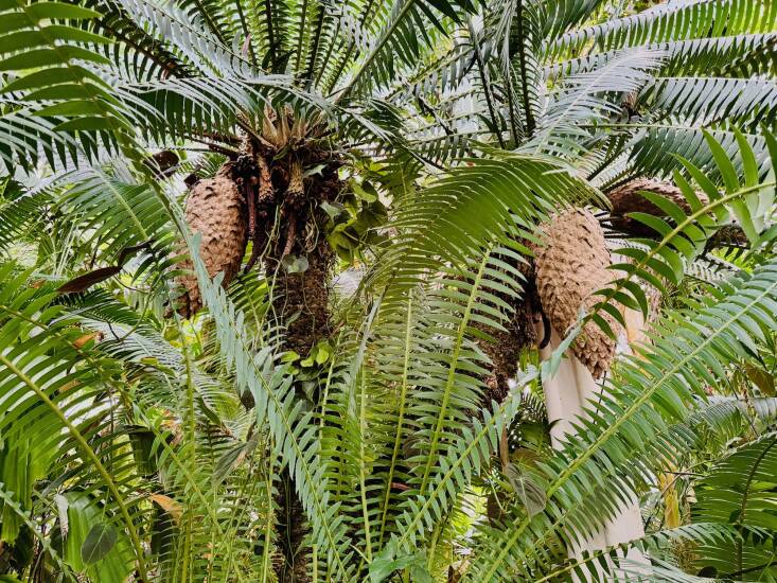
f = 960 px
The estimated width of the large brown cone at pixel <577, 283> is 18 centimeters.
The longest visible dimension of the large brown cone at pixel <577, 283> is 40 centimeters.
